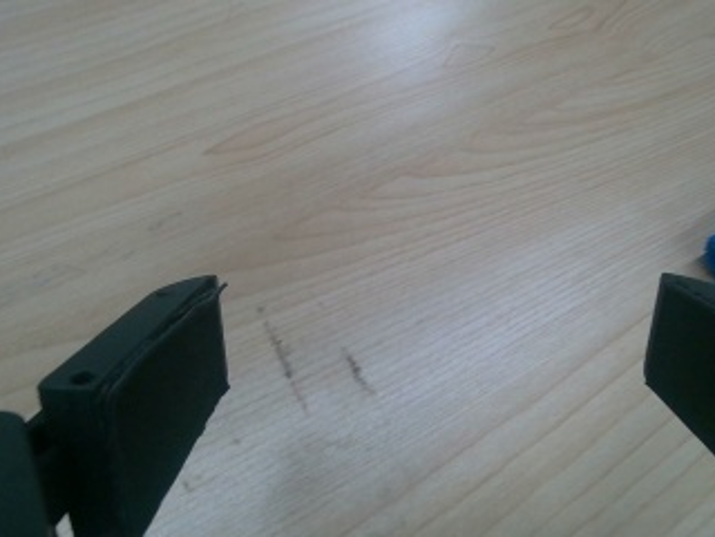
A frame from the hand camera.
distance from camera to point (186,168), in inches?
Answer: About 8.4 in from the camera.
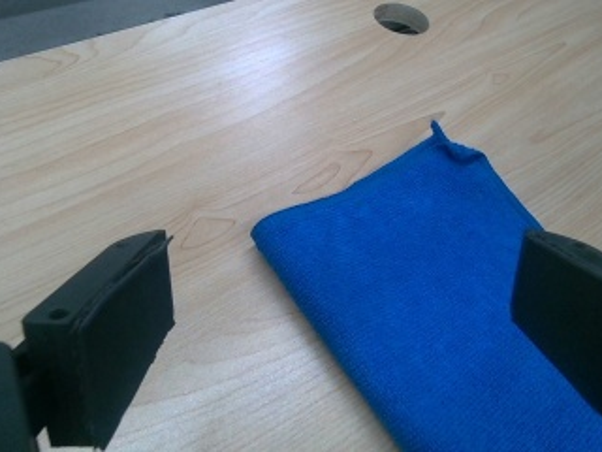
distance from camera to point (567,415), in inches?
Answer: About 7.0 in from the camera.
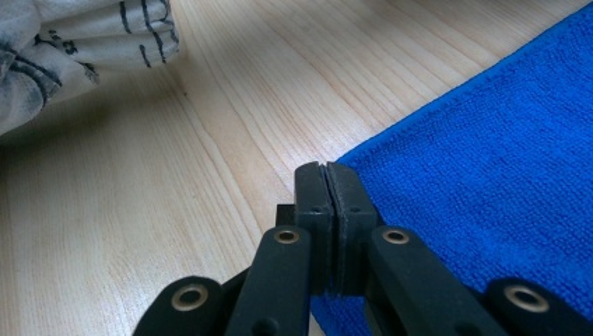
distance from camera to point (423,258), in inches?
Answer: About 2.4 in from the camera.
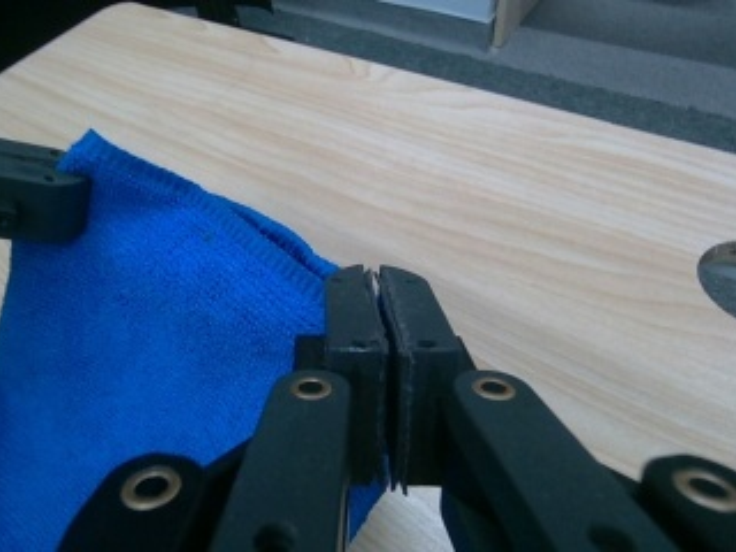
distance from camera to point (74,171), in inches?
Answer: About 5.6 in from the camera.
